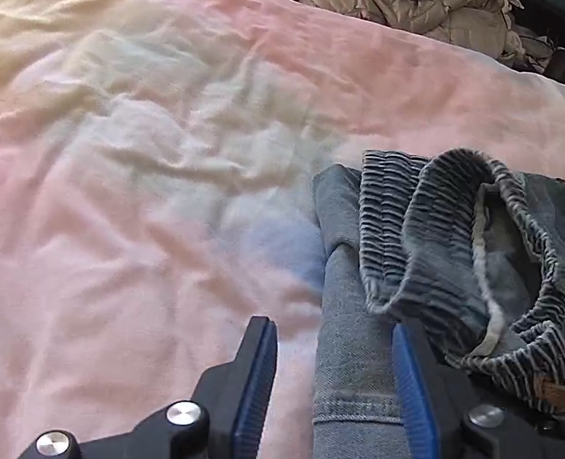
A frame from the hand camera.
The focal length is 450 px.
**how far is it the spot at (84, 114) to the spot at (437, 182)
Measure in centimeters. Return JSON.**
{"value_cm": 23.9}

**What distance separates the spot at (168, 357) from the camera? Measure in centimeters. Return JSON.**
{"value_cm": 21.1}

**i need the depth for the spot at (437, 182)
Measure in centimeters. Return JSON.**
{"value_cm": 25.1}

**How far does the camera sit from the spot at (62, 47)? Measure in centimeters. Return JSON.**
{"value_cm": 31.0}

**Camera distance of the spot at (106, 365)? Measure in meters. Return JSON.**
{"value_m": 0.196}

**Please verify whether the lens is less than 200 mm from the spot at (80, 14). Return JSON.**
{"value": false}

